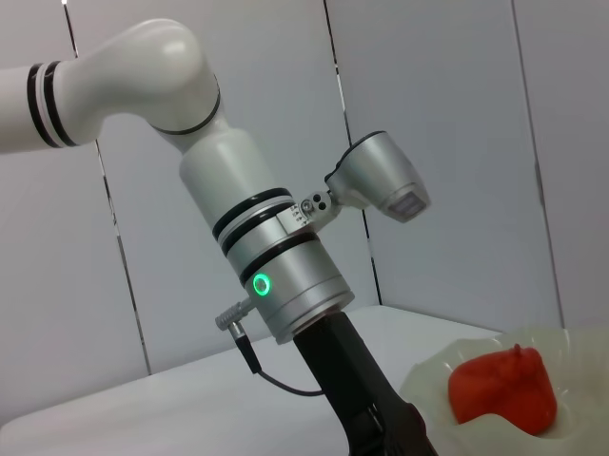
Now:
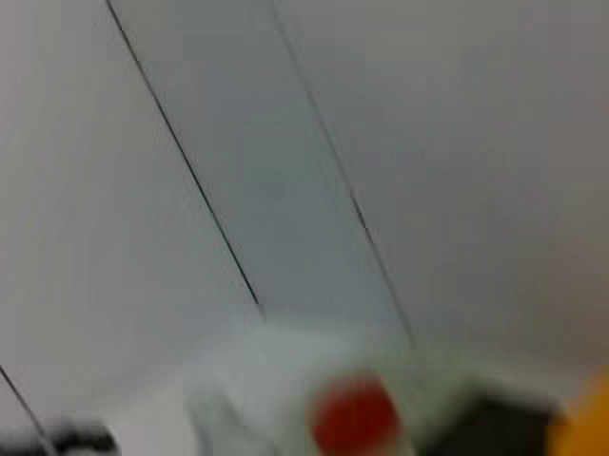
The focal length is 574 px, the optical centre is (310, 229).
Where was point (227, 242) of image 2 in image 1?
[367, 228]
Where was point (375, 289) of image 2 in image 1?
[536, 284]
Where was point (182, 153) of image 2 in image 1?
[348, 126]
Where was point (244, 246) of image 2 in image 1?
[385, 232]
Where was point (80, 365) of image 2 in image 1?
[200, 301]
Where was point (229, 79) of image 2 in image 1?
[428, 37]
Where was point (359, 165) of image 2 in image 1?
[561, 127]
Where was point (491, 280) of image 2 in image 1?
out of view
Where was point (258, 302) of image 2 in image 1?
[382, 298]
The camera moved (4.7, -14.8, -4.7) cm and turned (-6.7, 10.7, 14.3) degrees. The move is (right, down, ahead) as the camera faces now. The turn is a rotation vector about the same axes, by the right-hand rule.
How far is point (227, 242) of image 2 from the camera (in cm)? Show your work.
Match in image 1: (367, 228)
Lens distortion: small
With the camera's turn undone = (367, 228) rotated by (6.7, -10.7, -14.3) degrees = (250, 160)
Parallax in y = 160 − 242 = -82 px
Pixels from centre = 160 − 229 = -69 px
Depth = (focal length × move down − pixels from centre × move ahead) ÷ parallax = (574 × (-14.8) − (-69) × (-4.7)) ÷ (-82) = (-8495.2 − 324.3) ÷ (-82) = -8819.5 ÷ (-82) = 107.6 cm
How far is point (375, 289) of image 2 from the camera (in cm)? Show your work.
Match in image 1: (536, 284)
Lens distortion: small
With the camera's turn undone = (536, 284) rotated by (6.7, -10.7, -14.3) degrees = (418, 175)
Parallax in y = 175 − 289 = -114 px
Pixels from centre = 175 − 229 = -54 px
Depth = (focal length × move down − pixels from centre × move ahead) ÷ parallax = (574 × (-14.8) − (-54) × (-4.7)) ÷ (-114) = (-8495.2 − 253.8) ÷ (-114) = -8749 ÷ (-114) = 76.7 cm
